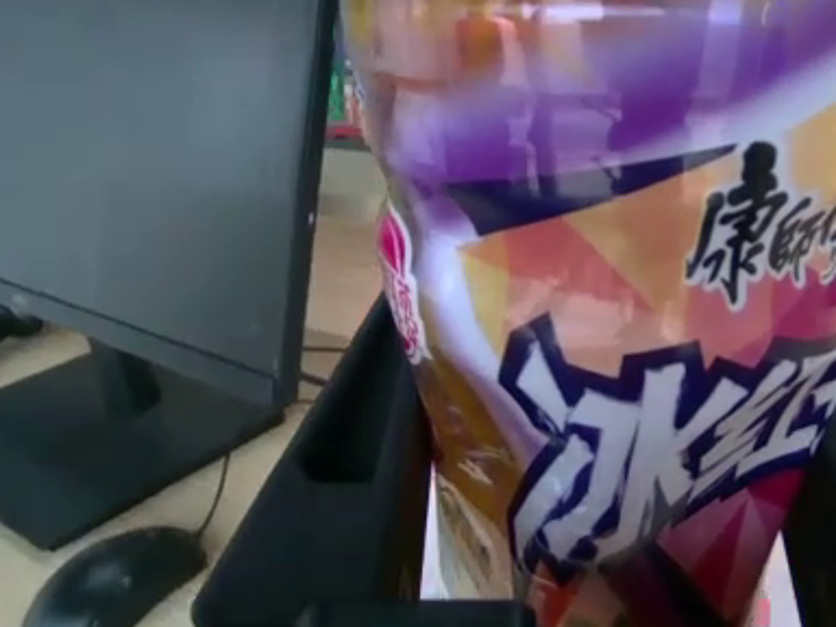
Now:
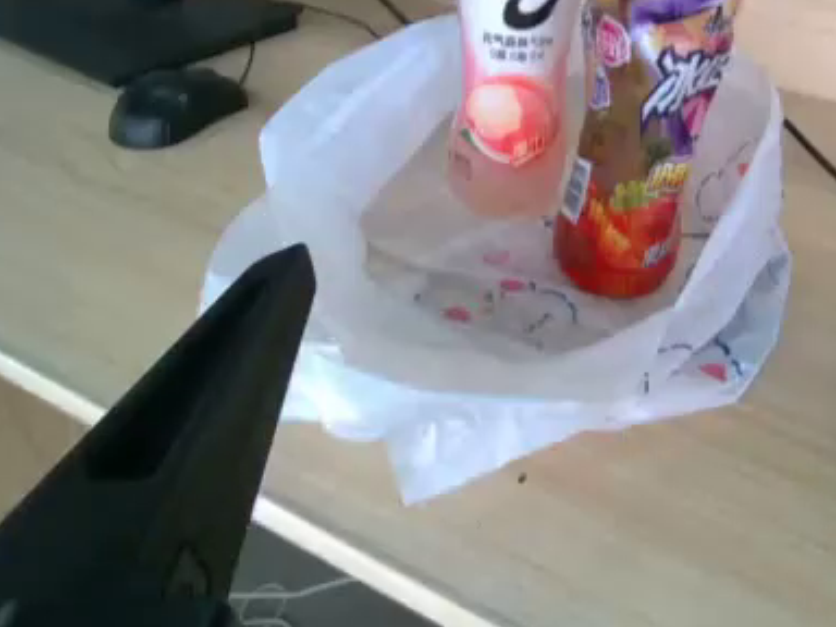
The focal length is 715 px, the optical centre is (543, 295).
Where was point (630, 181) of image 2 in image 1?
out of view
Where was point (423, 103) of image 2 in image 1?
hidden
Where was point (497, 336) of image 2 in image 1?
out of view
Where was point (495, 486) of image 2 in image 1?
out of view
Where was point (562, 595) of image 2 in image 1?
out of view
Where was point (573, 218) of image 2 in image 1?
out of view
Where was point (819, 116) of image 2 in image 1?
out of view
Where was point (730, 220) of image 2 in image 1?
out of view
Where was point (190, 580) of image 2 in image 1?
on the gripper
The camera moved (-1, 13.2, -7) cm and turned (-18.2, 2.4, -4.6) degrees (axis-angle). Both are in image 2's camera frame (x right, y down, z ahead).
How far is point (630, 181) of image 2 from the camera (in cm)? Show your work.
In image 1: out of view, so can't triangulate
Depth by eye ≈ 31.5 cm
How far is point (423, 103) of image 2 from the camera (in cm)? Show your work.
In image 1: hidden, so can't triangulate
Depth by eye ≈ 38.5 cm
